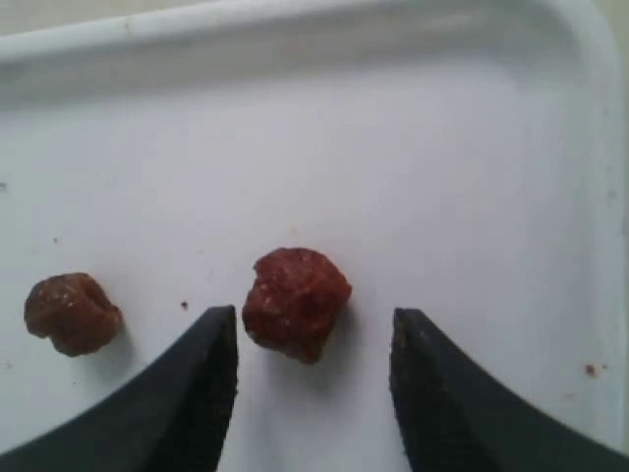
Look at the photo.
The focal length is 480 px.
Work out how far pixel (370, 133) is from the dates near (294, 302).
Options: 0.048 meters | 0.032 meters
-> 0.048 meters
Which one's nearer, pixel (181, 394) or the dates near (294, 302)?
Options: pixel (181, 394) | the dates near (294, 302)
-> pixel (181, 394)
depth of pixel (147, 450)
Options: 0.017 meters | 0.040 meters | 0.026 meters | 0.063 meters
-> 0.063 meters
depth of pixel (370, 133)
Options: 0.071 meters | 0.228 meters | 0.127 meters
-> 0.127 meters
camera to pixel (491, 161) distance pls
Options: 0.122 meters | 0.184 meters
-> 0.122 meters
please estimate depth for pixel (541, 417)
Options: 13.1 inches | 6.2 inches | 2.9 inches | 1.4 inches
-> 2.9 inches
